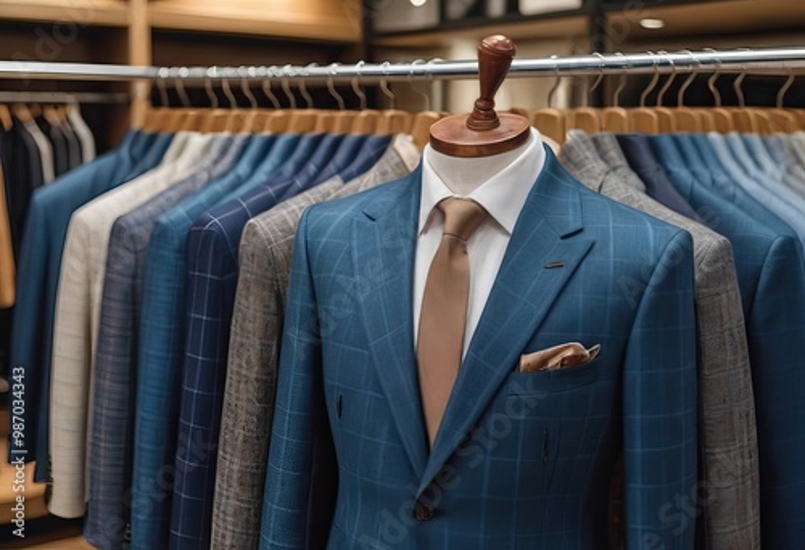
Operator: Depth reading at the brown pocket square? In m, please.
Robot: 1.82 meters from the camera.
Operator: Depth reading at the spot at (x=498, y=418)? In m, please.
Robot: 1.83 meters from the camera.
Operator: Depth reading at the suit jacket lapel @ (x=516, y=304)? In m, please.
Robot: 1.85 meters from the camera.
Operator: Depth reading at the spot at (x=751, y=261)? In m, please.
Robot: 1.99 meters from the camera.
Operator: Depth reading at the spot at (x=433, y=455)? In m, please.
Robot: 1.84 meters from the camera.
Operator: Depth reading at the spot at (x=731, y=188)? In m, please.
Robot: 2.14 meters from the camera.
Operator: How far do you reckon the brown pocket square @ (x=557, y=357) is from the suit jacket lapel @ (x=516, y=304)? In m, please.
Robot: My estimate is 0.08 meters.
